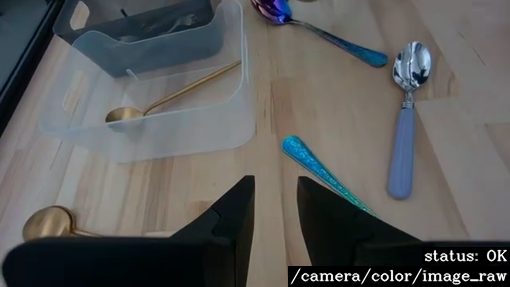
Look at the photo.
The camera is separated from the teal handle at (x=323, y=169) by 0.238 m.
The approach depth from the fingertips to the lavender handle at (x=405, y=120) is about 0.138 m.
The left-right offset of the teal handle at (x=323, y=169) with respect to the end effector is 0.052 m to the right.
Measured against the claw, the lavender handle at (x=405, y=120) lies right.
